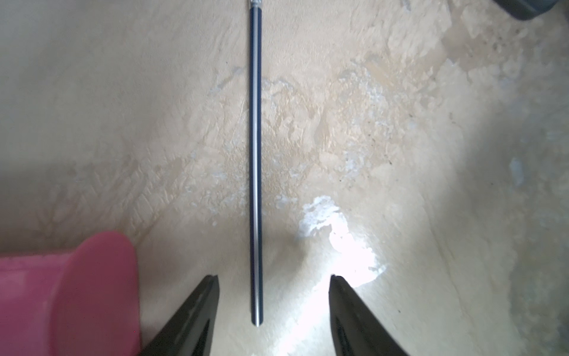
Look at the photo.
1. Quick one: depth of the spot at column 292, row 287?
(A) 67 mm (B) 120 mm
(B) 120 mm
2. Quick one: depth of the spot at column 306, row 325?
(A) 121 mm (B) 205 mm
(A) 121 mm
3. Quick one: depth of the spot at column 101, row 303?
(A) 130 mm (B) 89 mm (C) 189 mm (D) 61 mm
(B) 89 mm
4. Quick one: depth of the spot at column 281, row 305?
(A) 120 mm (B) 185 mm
(A) 120 mm
